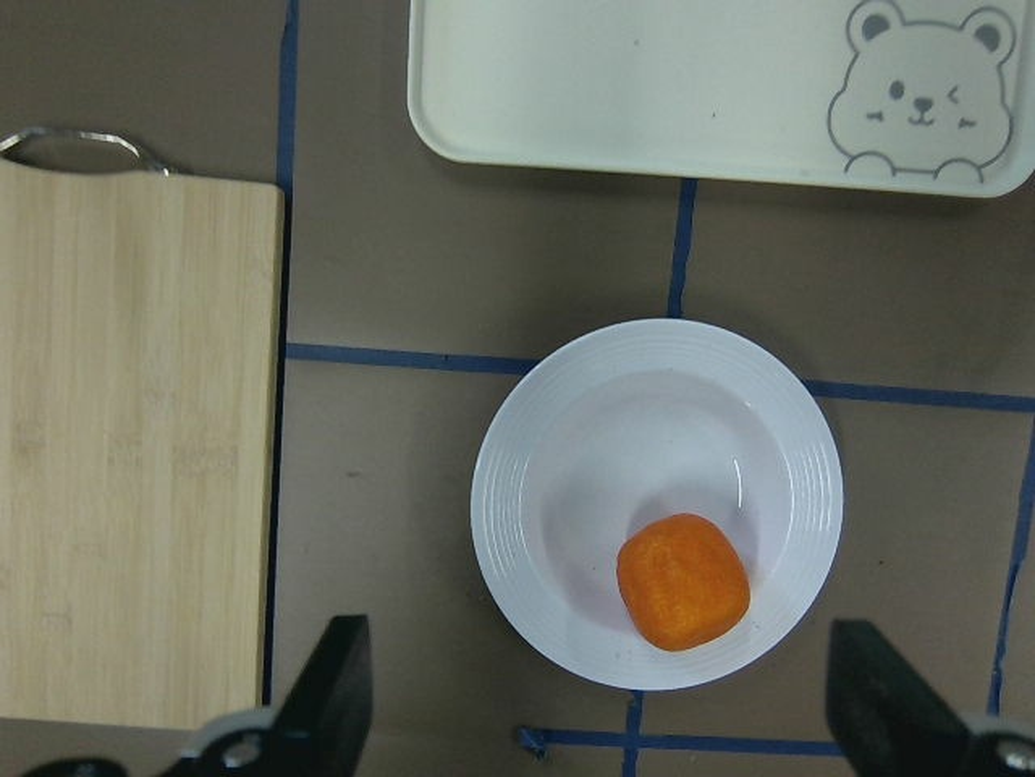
- Looking at the picture, what's the actual width of the plate seen at [652, 420]?
- 22.1 cm or so.
- How wide does the hand have to open to take the orange?
- 6.9 cm, roughly.
- How far are the orange seen at [684, 590] and the bamboo cutting board seen at [141, 275] from each other?
- Approximately 35.8 cm.
- Work out how far the bamboo cutting board is from the camera's viewpoint.
- Looks like 43.6 cm.
